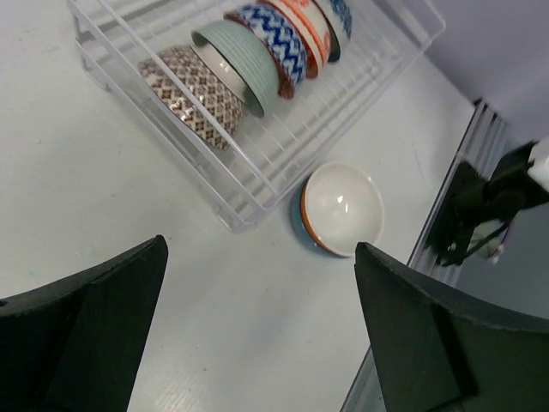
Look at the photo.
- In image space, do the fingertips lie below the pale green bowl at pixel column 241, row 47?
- yes
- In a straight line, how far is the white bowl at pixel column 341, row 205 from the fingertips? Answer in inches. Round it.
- 13 in
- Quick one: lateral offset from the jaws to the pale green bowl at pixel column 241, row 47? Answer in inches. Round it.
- 1 in left
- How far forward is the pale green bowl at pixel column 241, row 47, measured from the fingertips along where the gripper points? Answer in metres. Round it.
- 0.23 m
